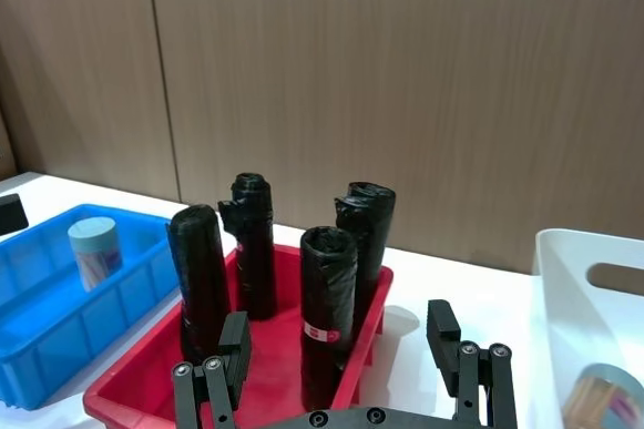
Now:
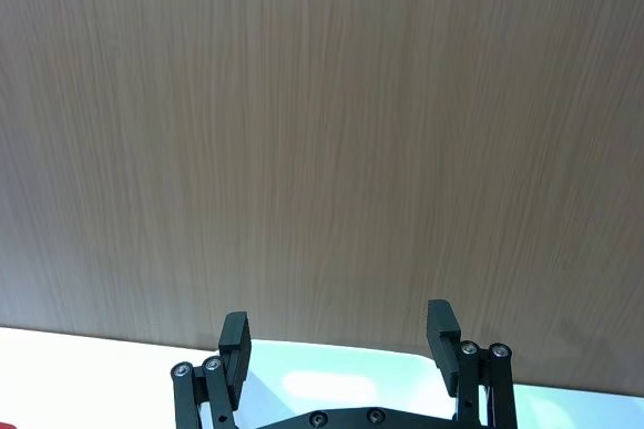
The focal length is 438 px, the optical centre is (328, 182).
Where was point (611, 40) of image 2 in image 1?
out of view
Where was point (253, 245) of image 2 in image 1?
[547, 168]
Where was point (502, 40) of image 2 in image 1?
out of view
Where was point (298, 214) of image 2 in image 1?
[597, 140]
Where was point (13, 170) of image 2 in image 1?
[358, 102]
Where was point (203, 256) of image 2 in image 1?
[499, 177]
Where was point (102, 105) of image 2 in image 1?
[442, 48]
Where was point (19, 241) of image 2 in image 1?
[346, 160]
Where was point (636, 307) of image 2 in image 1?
out of view
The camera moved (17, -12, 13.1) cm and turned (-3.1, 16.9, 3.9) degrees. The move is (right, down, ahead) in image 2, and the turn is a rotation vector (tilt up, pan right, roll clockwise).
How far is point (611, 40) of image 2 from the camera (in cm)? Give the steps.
In image 1: out of view, so can't triangulate
Depth by eye ≈ 31.9 cm
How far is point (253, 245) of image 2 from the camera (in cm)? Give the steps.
In image 1: (547, 168)
Lens distortion: small
Corrected for the turn = (547, 168) rotated by (3.1, -16.9, -3.9) degrees = (401, 137)
Disparity in x = 401 − 253 = 148 px
Pixels from centre = 401 − 328 = 73 px
Depth = (focal length × move right − pixels from centre × move ahead) ÷ disparity = (438 × 17 − 73 × 13.1) ÷ 148 = (7446 − 956.3) ÷ 148 = 6489.7 ÷ 148 = 43.8 cm
